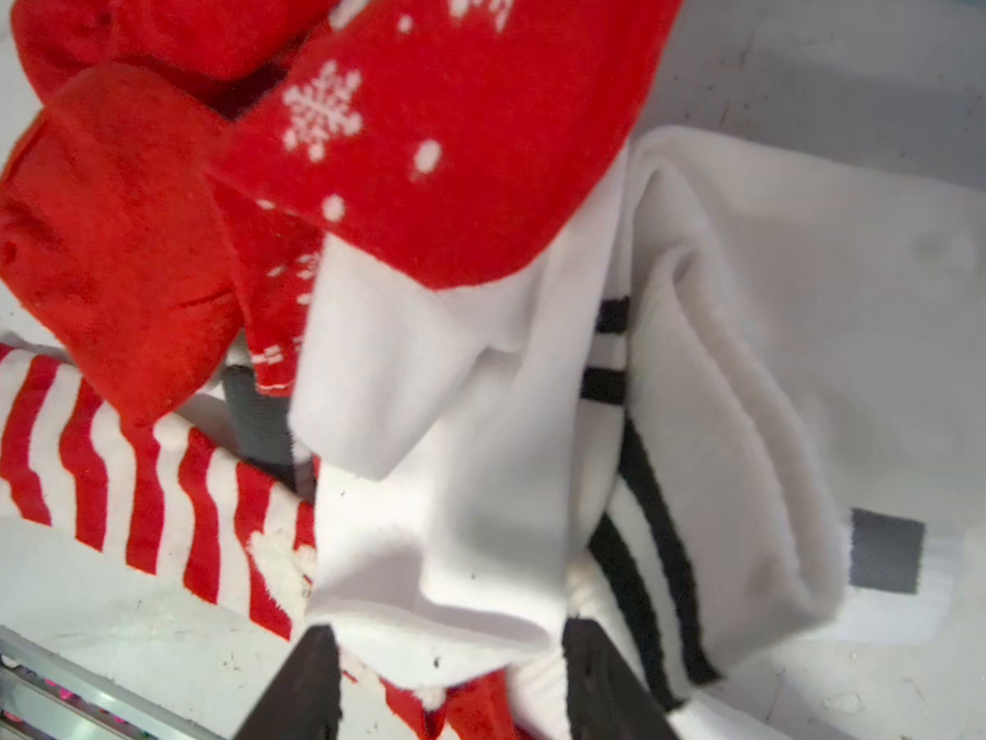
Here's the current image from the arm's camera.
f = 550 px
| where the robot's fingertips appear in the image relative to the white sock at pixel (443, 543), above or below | below |
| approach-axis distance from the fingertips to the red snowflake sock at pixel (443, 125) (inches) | 1.5 |
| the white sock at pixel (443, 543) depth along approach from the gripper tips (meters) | 0.027 |
